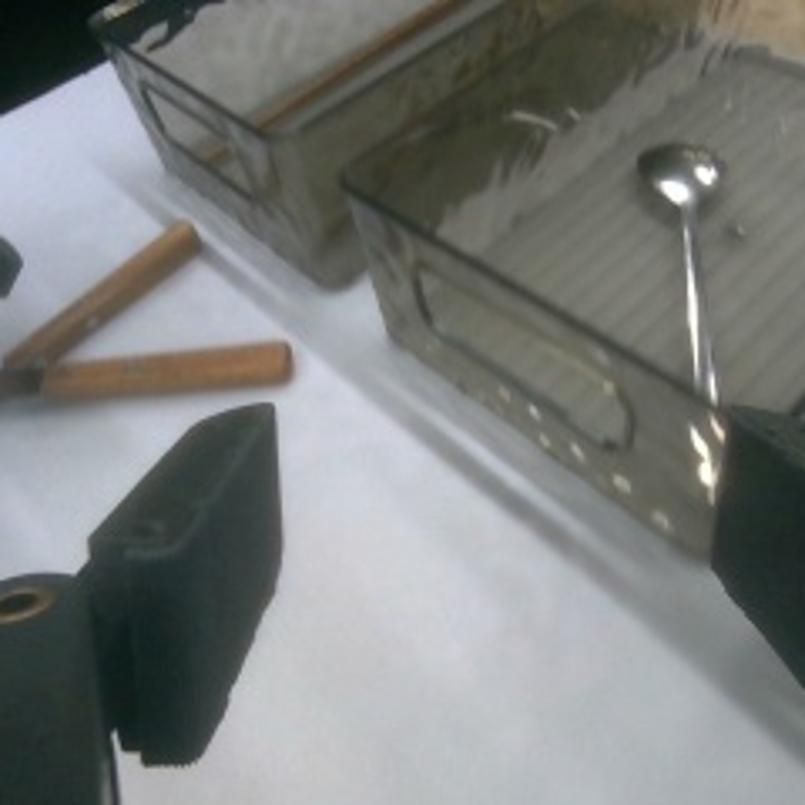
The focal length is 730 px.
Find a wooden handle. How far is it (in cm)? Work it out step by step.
Pixel: (162, 256)
Endpoints: (16, 368), (195, 231)
Size in pixels = √((195 - 16)² + (368 - 231)²) = 225 px
Actual size ≈ 9.4 cm
Depth = focal length × actual size / size in pixels = 730 × 9.4 / 225 = 30.5 cm
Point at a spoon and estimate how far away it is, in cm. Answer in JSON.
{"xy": [682, 169], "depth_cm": 31.4}
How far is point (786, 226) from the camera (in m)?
0.297
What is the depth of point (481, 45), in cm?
27.8
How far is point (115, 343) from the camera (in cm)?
30.9
